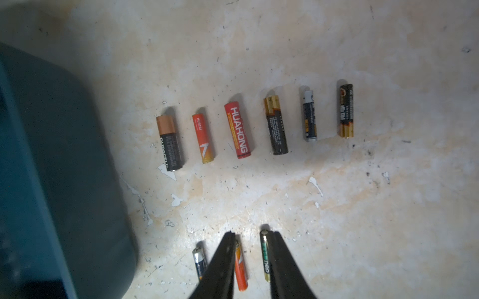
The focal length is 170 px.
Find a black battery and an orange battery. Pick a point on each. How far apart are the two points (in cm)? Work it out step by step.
Black battery: pixel (272, 101), depth ≈ 14.4 cm
Orange battery: pixel (198, 117), depth ≈ 15.2 cm
Offset in the image plane ≈ 6.6 cm
Depth offset = 15.2 − 14.4 = 0.8 cm
Straight-line distance = √(offset in the image plane² + depth offset²) = √(6.6² + 0.8²) = 6.6 cm
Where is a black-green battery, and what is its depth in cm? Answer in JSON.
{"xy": [308, 103], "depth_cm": 14.7}
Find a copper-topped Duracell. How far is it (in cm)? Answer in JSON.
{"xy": [165, 122], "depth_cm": 15.1}
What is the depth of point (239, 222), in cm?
16.5
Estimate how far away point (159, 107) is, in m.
0.163
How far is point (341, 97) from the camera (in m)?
0.148
